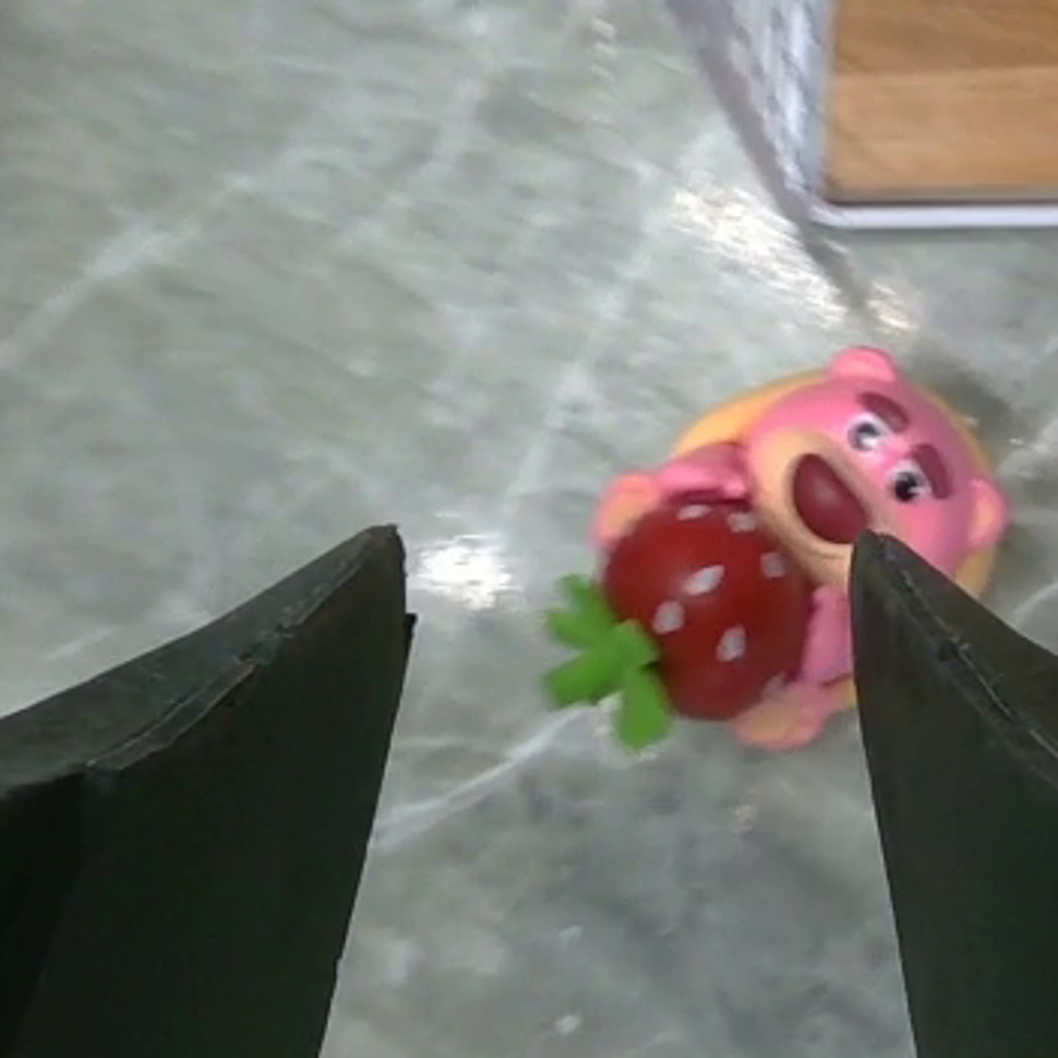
**How wide must the gripper open to fit around the strawberry at column 692, row 623? Answer in mm. Use a full sentence.**
The true width of the strawberry at column 692, row 623 is 34 millimetres.

**Quick one: depth of the strawberry at column 692, row 623? Answer in mm. Use a full sentence.**
Relative to the camera, the strawberry at column 692, row 623 sits at a depth of 154 millimetres.

